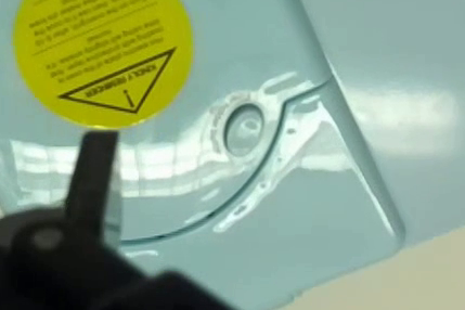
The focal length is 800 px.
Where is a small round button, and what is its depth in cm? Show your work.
Pixel: (245, 129)
Endpoints: (237, 154), (250, 103)
Size in the image = √((250 − 237)² + (154 − 103)²) = 53 px
True size ≈ 2.0 cm
Depth = focal length × true size / size in the image = 800 × 2.0 / 53 = 30.2 cm
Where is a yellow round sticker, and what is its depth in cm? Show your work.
Pixel: (101, 37)
Endpoints: (13, 42), (192, 42)
Size in the image = 192 − 13 = 179 px
True size ≈ 6.4 cm
Depth = focal length × true size / size in the image = 800 × 6.4 / 179 = 28.6 cm
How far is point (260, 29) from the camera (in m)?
0.280
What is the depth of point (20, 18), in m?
0.284
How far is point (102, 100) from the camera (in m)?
0.291
